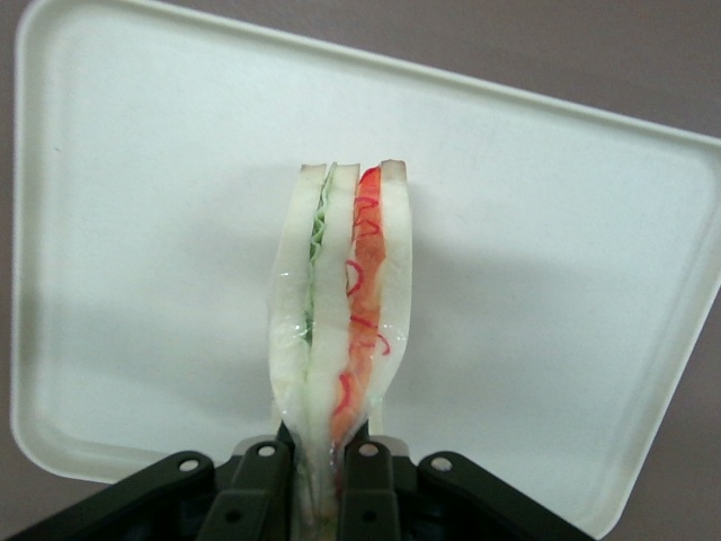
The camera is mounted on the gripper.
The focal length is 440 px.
<question>what is distance of the sandwich to the camera
[cm] Just the number.</question>
<answer>15.0</answer>
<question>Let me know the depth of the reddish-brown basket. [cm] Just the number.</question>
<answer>not visible</answer>
